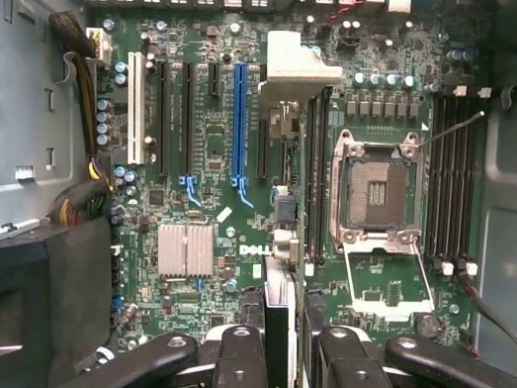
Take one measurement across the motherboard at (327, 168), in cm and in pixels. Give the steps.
Real size ≈ 30.5 cm
Edge pixels: (113, 172), (482, 166)
Size in pixels = √((482 - 113)² + (172 - 166)²) = 369 px
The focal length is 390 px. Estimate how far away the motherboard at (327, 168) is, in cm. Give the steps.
Distance = focal length · real size / size in pixels = 390 · 30.5 / 369 = 32.2 cm
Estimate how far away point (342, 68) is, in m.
0.316
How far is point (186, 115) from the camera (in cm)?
31.1
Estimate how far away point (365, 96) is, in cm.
31.8
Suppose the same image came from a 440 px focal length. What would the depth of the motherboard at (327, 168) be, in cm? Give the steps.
Distance = focal length · real size / size in pixels = 440 · 30.5 / 369 = 36.4 cm
